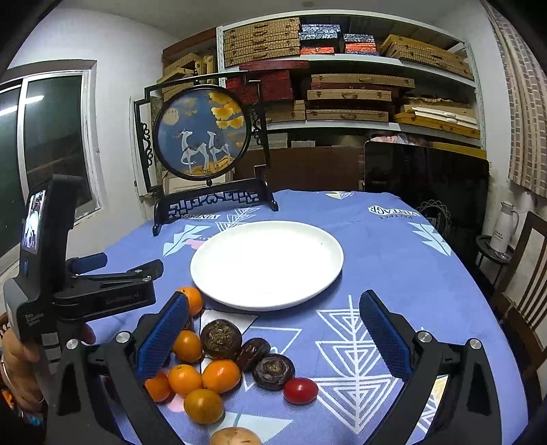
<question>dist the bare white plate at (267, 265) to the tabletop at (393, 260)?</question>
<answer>23.1 centimetres</answer>
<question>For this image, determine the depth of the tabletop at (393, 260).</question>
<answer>33.7 centimetres</answer>
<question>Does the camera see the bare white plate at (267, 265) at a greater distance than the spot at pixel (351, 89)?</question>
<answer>No</answer>
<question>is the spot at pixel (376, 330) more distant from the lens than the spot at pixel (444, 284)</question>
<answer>No</answer>
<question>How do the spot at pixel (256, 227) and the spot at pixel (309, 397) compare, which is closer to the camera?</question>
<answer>The spot at pixel (309, 397)</answer>
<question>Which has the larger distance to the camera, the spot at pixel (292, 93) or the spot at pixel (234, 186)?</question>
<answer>The spot at pixel (292, 93)</answer>
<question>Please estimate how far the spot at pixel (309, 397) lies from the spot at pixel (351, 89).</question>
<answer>138.9 centimetres</answer>
